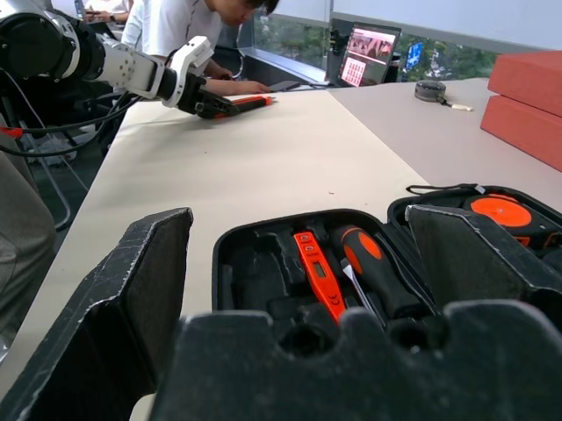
Input: I want the one farther from the camera, the person at 189,21 or pixel 169,214.
Output: Measured from the camera, the farther of the person at 189,21 and pixel 169,214 is the person at 189,21.
Input: Depth estimate for pixel 34,320, please. Report lengths in centimetres.
Output: Pixel 34,320 has a depth from the camera of 26 cm.
Input: Can you tell me whether pixel 226,290 or pixel 502,155 is closer to the camera?
Output: Of pixel 226,290 and pixel 502,155, the one in front from the camera's view is pixel 226,290.
Input: Which is at a greater distance from the camera, pixel 400,244 or pixel 509,198?
Output: Of pixel 400,244 and pixel 509,198, the one farther from the camera is pixel 509,198.
Input: Checking: how far is pixel 512,214 from my camera right now, in centimetres?
Output: The camera sees pixel 512,214 at a depth of 29 cm.
